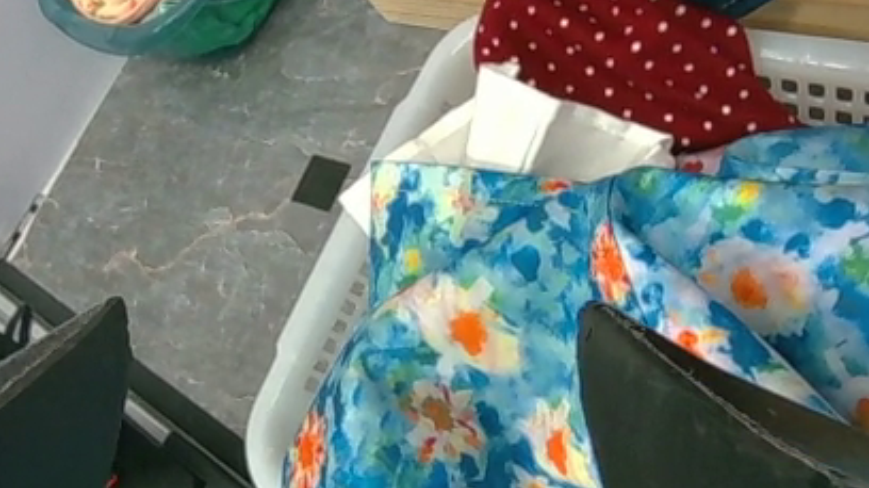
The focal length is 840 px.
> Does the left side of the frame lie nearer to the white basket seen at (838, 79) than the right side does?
no
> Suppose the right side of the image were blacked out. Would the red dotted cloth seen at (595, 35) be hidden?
yes
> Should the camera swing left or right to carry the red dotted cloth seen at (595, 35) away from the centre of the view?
left
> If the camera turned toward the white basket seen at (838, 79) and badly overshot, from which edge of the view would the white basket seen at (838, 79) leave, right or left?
left
